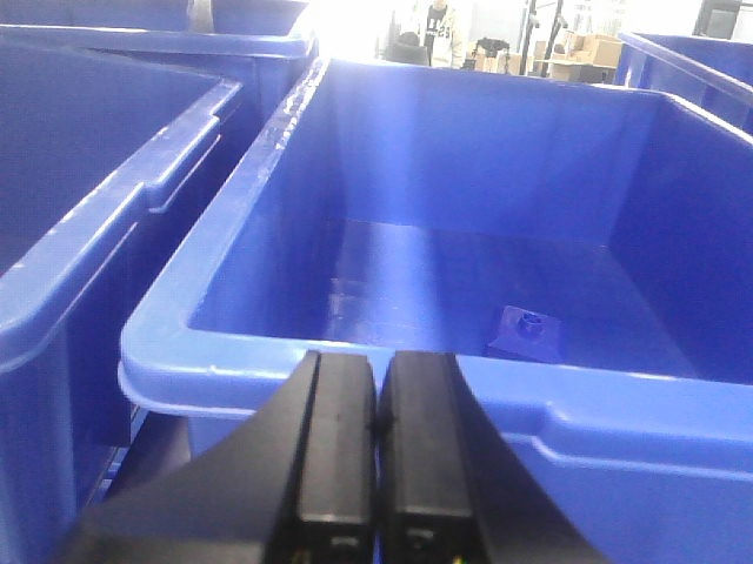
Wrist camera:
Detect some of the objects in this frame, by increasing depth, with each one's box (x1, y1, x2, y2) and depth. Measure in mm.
blue plastic bin: [0, 38, 241, 564]; 477 mm
blue plastic bin: [120, 61, 753, 564]; 604 mm
blue plastic bin: [614, 33, 753, 133]; 698 mm

